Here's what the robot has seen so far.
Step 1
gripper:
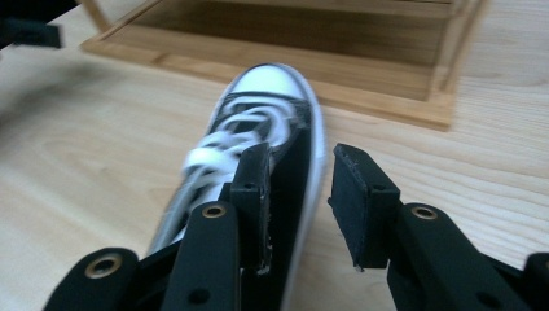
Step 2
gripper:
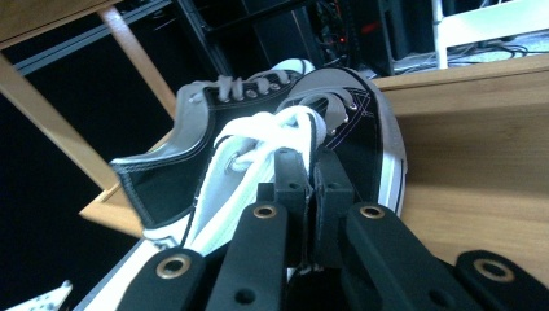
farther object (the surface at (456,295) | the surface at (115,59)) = The surface at (115,59)
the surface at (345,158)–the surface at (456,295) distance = 3.7 inches
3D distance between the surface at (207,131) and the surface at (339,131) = 4.0 inches
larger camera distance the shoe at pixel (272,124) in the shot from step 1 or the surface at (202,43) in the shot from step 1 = The surface at (202,43) in the shot from step 1
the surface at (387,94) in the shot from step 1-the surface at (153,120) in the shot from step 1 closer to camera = The surface at (387,94) in the shot from step 1
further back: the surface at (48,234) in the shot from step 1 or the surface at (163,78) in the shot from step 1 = The surface at (163,78) in the shot from step 1
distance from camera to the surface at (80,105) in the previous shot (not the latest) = 12.3 inches
